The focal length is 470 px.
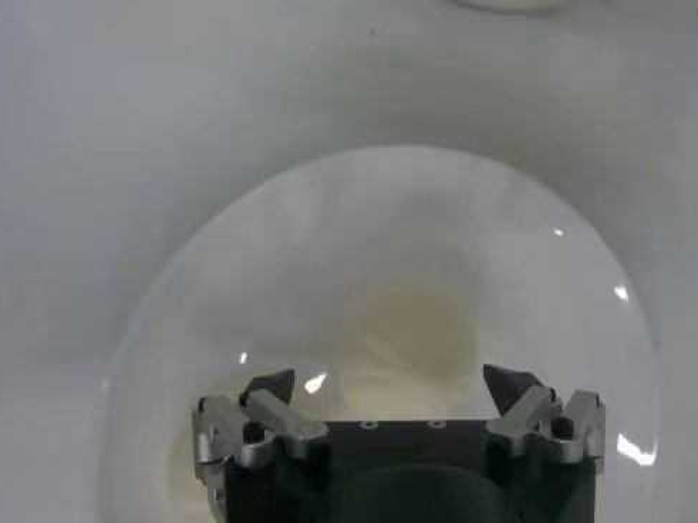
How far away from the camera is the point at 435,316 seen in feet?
0.861

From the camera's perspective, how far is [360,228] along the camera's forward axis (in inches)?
9.65

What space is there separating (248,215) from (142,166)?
0.061 metres

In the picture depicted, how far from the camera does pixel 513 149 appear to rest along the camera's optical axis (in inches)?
10.85

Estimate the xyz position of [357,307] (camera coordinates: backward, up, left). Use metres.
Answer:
(-0.253, -0.025, -0.005)

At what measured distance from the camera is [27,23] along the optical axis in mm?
225

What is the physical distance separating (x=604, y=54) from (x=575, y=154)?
0.067m

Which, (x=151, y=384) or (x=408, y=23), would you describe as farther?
(x=408, y=23)

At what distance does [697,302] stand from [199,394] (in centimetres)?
32.1

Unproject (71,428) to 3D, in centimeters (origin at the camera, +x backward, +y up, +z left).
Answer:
(-23.1, -8.1, 13.5)

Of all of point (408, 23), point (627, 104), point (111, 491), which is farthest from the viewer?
point (627, 104)

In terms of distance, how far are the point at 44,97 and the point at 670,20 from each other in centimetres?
36.8

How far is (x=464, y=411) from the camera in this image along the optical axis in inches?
10.53

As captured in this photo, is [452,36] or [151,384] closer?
[151,384]

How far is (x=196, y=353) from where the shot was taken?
23.1 centimetres

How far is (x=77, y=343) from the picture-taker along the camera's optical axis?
0.757ft

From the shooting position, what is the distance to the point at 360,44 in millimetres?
256

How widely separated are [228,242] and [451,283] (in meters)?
0.123

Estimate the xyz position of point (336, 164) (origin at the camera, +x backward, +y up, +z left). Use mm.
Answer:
(-226, 47, 6)

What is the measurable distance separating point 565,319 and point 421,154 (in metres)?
0.132

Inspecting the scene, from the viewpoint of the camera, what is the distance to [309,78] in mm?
251

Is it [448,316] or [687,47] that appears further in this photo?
[687,47]

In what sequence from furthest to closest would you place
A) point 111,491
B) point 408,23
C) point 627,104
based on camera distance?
point 627,104
point 408,23
point 111,491
